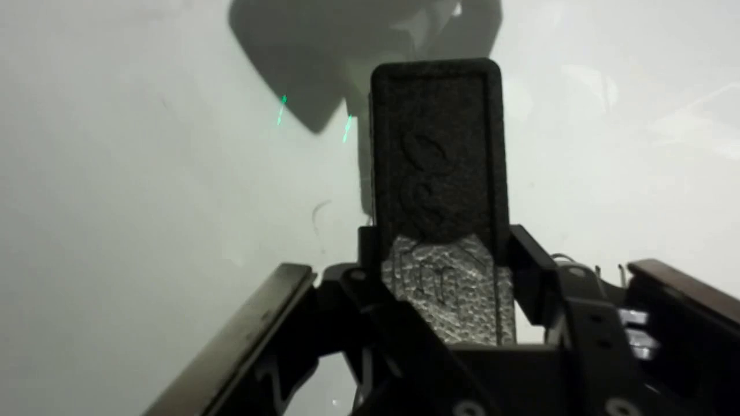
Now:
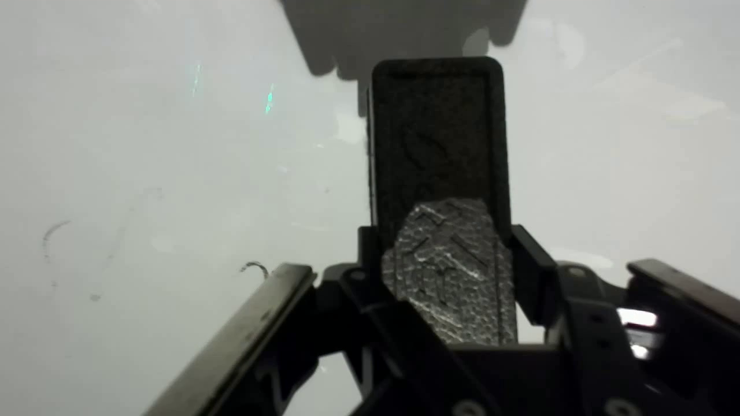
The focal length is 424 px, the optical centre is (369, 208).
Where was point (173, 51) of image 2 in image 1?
hidden
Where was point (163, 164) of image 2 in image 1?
hidden
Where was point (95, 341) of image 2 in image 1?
hidden
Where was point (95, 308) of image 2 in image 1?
hidden
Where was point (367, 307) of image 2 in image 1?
on the gripper
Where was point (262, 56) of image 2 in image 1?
hidden
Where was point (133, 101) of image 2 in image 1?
hidden
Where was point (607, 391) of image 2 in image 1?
on the gripper
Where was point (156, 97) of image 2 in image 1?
hidden
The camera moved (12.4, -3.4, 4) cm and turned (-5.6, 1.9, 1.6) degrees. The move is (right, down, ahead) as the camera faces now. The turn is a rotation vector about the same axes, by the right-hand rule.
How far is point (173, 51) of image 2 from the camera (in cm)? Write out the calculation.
Same point in image 1: hidden, so can't triangulate
Depth by eye ≈ 22.9 cm
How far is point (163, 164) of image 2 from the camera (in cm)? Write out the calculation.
Same point in image 1: hidden, so can't triangulate
Depth by eye ≈ 22.6 cm
